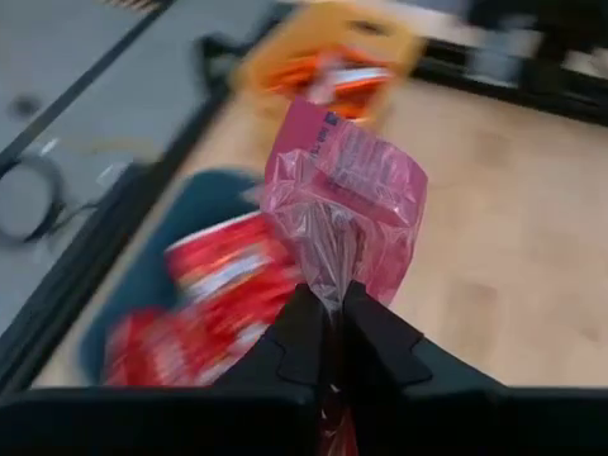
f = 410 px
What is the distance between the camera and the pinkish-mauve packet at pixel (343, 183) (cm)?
10.7 cm.
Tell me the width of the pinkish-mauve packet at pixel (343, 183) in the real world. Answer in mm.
43 mm.
